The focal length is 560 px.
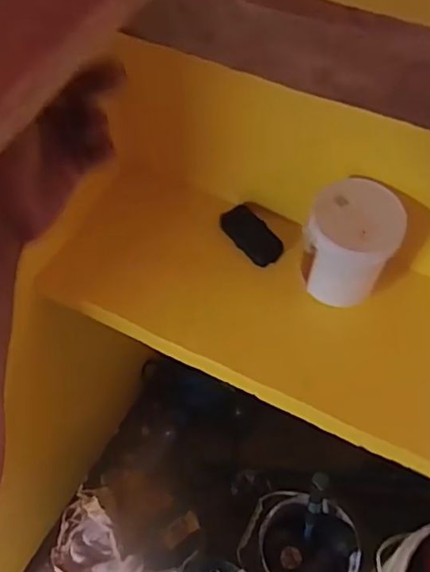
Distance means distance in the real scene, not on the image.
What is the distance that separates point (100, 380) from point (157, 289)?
551mm

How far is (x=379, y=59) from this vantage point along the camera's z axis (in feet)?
0.928

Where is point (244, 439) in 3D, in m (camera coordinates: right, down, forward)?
(0.071, 0.374, 1.348)

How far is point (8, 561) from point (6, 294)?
113.5cm

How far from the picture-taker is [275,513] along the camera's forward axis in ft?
3.823

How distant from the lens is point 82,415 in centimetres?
132.3

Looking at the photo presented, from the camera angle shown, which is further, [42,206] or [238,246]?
[238,246]

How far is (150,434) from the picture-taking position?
4.658 feet

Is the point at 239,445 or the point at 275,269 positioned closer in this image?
the point at 275,269

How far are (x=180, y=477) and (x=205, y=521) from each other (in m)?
0.122

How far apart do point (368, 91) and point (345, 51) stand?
2.4cm

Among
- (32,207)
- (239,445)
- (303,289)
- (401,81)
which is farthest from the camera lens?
(239,445)

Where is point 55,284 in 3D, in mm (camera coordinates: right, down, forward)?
(-239, -1, 844)

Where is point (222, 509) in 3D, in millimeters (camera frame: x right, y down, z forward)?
(17, 542, 1329)

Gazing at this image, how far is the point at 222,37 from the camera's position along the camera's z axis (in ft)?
1.027

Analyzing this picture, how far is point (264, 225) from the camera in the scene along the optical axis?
2.849 feet

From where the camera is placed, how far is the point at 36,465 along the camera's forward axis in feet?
4.115

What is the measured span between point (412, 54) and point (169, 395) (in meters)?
1.231

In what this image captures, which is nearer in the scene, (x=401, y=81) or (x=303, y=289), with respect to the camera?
(x=401, y=81)

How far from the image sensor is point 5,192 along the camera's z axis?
0.328 metres

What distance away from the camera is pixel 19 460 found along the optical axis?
1.217 metres

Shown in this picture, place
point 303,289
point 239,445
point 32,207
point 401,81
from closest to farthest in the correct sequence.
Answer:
point 401,81, point 32,207, point 303,289, point 239,445

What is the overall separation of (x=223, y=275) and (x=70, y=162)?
497 mm
